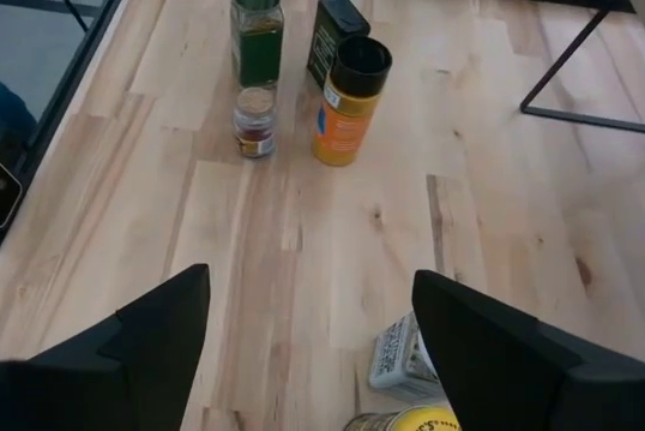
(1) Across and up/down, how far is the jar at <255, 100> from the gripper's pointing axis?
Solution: 3.0 centimeters left and 3.3 centimeters up.
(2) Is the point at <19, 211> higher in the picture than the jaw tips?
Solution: Yes.
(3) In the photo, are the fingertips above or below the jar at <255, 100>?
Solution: Below.
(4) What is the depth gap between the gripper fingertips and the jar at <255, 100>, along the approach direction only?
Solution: 25.2 centimeters.
